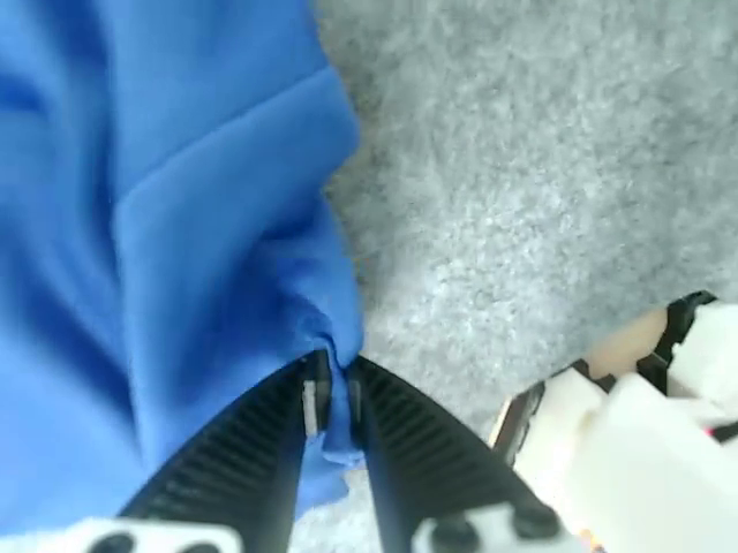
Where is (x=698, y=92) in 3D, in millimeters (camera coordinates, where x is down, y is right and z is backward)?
(-46, 83, -130)

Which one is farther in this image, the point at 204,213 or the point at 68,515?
the point at 68,515

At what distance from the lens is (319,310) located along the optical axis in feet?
0.384

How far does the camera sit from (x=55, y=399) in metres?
0.103

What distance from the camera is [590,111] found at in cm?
12.4

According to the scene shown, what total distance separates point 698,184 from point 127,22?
14.4cm

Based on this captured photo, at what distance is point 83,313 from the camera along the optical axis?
10.2cm

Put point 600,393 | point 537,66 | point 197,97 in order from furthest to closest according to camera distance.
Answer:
point 600,393 → point 537,66 → point 197,97

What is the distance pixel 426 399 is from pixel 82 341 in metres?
0.071

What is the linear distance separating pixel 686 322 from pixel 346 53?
14.3 cm

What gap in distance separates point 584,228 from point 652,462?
6.4cm

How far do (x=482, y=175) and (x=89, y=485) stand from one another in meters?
0.117

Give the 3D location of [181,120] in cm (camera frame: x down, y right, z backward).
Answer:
(-2.7, -3.2, -9.0)

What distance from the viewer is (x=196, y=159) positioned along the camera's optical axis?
0.301 feet

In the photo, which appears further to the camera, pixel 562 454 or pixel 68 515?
pixel 562 454

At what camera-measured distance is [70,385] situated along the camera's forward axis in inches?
4.03

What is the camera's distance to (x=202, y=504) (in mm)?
82

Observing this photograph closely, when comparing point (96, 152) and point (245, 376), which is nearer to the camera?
point (96, 152)

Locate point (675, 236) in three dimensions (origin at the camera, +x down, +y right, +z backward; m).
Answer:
(-0.012, 0.089, -0.150)

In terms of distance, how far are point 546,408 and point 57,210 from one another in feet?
0.481

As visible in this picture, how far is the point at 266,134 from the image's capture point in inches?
3.70

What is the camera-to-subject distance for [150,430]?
113mm

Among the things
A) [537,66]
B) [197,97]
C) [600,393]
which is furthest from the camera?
[600,393]
